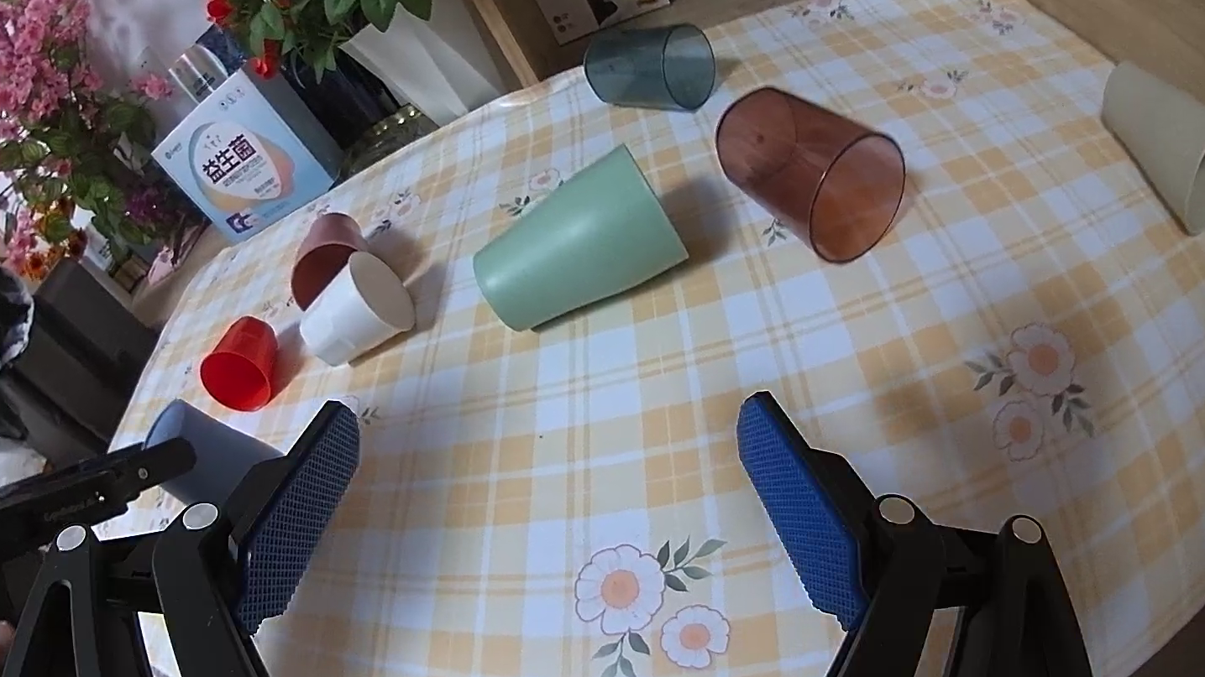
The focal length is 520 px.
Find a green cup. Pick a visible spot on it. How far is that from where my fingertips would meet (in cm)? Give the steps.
Where the fingertips would meet: at (546, 414), depth ≈ 12.9 cm
Green cup: at (600, 233), depth ≈ 26.0 cm
Ahead = object depth − fingertip depth = 26.0 − 12.9 = 13.1 cm
Right of the fingertips ≈ 2.8 cm
Down from the fingertips ≈ -5.6 cm
Straight-line distance = √(ahead² + right² + down²) = √(13.1² + 2.8² + (-5.6)²) = 14.5 cm
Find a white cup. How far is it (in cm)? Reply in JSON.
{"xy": [363, 305], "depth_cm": 32.6}
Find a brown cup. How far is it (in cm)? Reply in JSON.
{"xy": [763, 143], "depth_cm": 24.6}
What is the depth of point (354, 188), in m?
0.613
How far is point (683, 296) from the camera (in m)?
0.277
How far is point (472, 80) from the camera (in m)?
0.549
